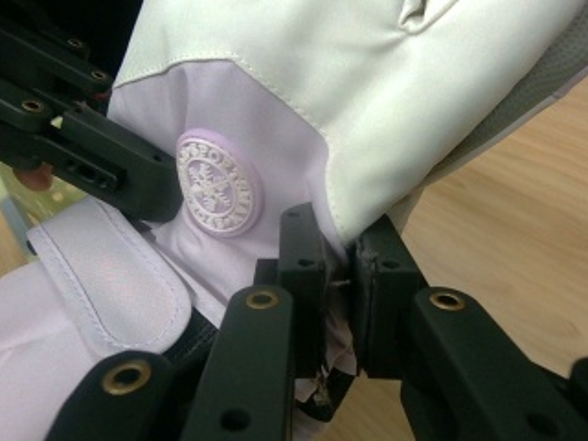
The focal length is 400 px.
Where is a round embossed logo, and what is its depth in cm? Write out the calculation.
Pixel: (219, 190)
Edge pixels: (204, 131), (232, 234)
Size in pixels = √((232 − 204)² + (234 − 131)²) = 107 px
Real size ≈ 3.0 cm
Distance from the camera = focal length × real size / size in pixels = 400 × 3.0 / 107 = 11.2 cm
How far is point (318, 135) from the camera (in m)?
0.09
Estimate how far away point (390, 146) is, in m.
0.08
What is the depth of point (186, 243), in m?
0.13
